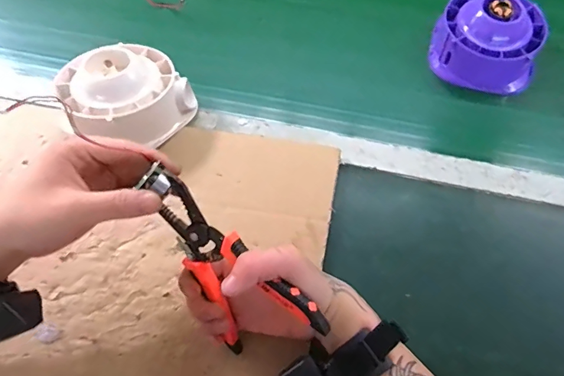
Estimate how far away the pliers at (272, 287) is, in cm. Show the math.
Edge pixels: (158, 180), (325, 334)
Real size across the line of sight ≈ 18.5 cm
Size in pixels = √((325 - 158)² + (334 - 180)²) = 227 px
Focal length ≈ 410 px
Depth = focal length · real size / size in pixels = 410 · 18.5 / 227 = 33.4 cm
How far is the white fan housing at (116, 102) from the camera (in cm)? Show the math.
Edge pixels: (56, 93), (194, 93)
Real size across the line of sight ≈ 15.9 cm
Size in pixels = 194 - 56 = 138 px
Depth = focal length · real size / size in pixels = 410 · 15.9 / 138 = 47.2 cm
